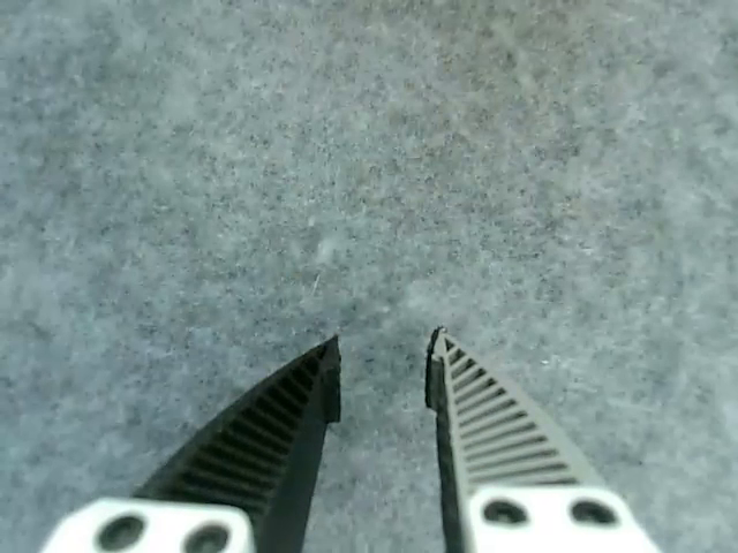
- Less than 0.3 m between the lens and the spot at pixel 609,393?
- Yep.
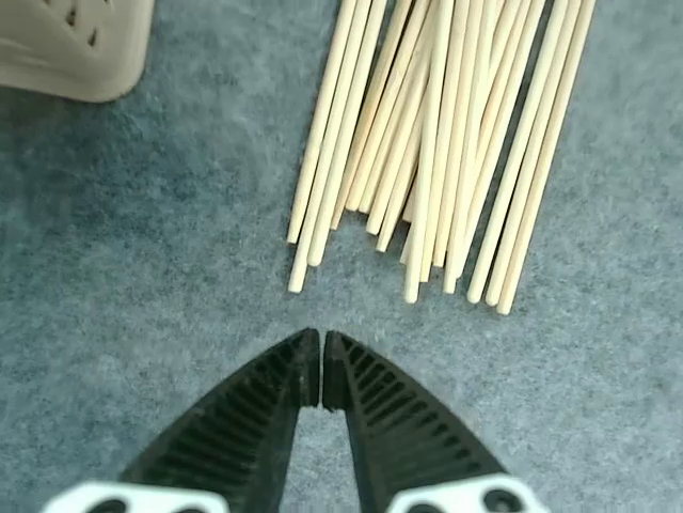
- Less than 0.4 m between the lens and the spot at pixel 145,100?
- Yep.
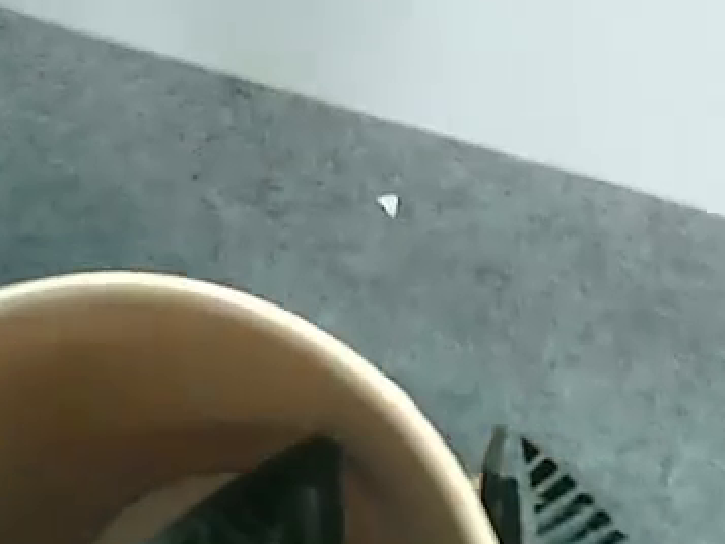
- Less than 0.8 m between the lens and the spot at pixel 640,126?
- Yep.
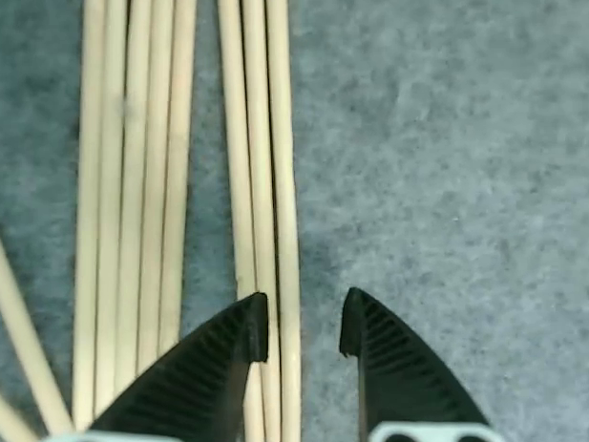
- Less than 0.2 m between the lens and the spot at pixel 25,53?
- Yep.
